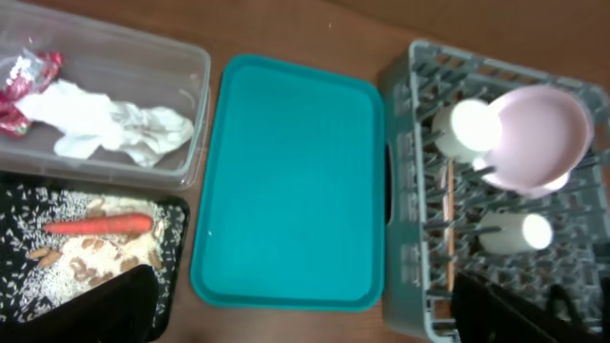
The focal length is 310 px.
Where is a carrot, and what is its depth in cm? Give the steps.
Location: (96, 226)
Opposite edges: (48, 223), (152, 223)
Apparent size = 152 − 48 = 104 px
True size ≈ 13.2 cm
Distance from the camera = focal length × true size / apparent size = 310 × 13.2 / 104 = 39.3 cm
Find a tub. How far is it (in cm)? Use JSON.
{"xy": [144, 57], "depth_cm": 45.5}
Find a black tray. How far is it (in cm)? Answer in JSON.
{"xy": [179, 250], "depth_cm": 44.5}
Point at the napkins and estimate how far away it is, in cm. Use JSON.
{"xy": [106, 125], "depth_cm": 43.1}
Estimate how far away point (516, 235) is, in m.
0.499
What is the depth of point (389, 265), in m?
0.509
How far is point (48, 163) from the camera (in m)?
0.412
